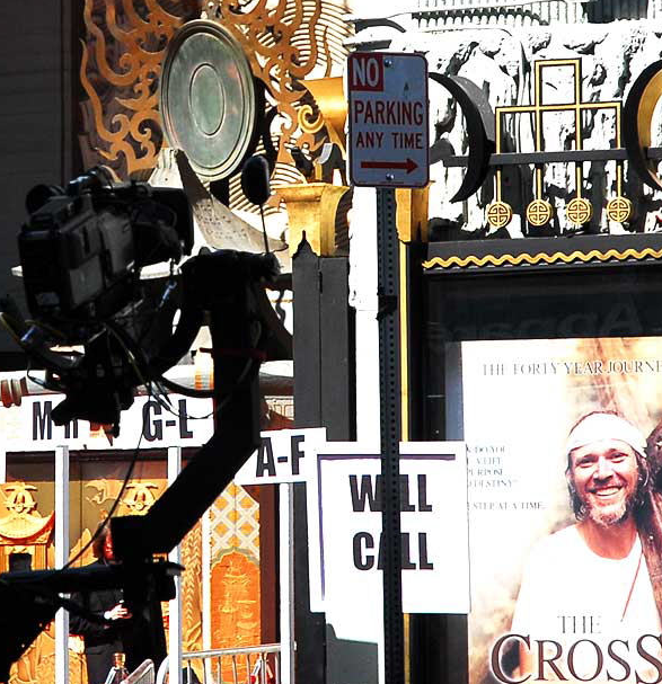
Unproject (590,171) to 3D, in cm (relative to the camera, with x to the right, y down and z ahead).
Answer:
(134, -88, 1975)

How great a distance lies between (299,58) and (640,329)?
24.4ft

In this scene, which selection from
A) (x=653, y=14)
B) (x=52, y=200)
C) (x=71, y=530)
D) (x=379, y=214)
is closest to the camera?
(x=52, y=200)

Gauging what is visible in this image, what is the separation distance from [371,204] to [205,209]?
5.43m

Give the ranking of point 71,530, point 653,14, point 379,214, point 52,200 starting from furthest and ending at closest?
point 71,530
point 653,14
point 379,214
point 52,200

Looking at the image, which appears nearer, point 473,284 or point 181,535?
point 181,535

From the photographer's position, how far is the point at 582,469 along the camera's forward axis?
19109mm

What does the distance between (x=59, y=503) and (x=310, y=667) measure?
2.31m

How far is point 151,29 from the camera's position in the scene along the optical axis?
26496mm

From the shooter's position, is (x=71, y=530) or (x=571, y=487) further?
(x=71, y=530)

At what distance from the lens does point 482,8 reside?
21.0m

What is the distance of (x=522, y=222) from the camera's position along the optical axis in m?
19.8

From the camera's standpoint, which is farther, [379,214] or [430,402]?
[430,402]

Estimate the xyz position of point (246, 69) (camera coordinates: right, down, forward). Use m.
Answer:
(-0.57, -1.85, 25.84)

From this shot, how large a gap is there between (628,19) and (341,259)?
2.36 meters

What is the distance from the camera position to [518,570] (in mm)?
19216

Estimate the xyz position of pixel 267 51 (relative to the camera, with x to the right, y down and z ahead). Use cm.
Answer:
(-43, -198, 2590)

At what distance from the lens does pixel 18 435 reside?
26511mm

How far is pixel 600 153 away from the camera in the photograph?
1919cm

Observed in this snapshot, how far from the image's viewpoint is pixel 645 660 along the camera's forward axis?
18.8 metres

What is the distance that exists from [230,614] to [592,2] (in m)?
5.11

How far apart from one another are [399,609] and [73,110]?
16.9m

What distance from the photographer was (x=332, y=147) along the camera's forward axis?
2169cm
